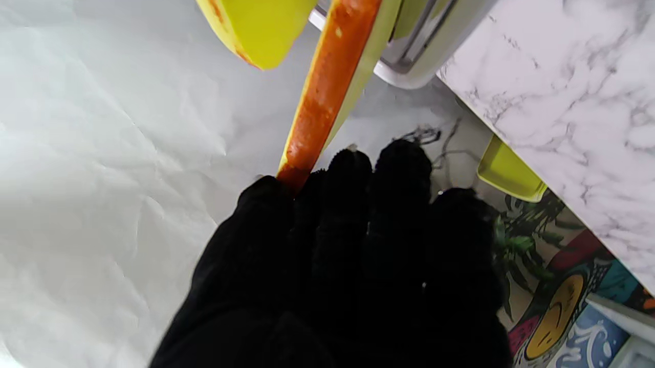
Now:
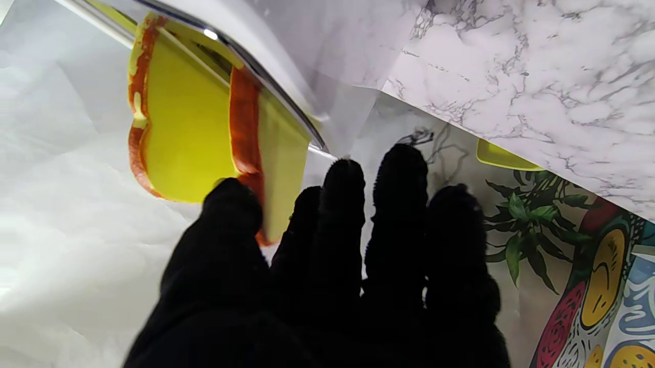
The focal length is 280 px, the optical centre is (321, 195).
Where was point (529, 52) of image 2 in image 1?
[635, 41]
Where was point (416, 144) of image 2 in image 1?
[420, 143]
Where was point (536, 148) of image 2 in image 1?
[562, 168]
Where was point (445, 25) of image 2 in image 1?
out of view
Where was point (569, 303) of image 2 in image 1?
[520, 333]
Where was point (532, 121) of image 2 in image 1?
[579, 135]
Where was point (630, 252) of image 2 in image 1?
[584, 299]
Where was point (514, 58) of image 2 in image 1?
[613, 45]
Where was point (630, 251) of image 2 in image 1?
[584, 298]
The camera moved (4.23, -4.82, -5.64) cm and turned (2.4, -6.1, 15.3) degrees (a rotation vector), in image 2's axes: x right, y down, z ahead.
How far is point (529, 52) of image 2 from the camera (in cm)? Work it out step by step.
Same point in image 1: (635, 41)
Lens distortion: too large to triangulate
Estimated depth: about 25.4 cm
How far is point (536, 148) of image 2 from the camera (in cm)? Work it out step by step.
Same point in image 1: (562, 168)
Lens distortion: small
Corrected for the turn = (562, 168) rotated by (-2.4, 6.1, -15.3) degrees = (600, 105)
Shift in x = 600 - 536 = 64 px
Pixels from centre = 600 - 321 = 279 px
Depth = (focal length * move right - pixels from centre * move ahead) / shift = (280 * 4.23 - 279 * (-5.64)) / 64 = (1184.4 - (-1573.56)) / 64 = 2757.96 / 64 = 43.1 cm
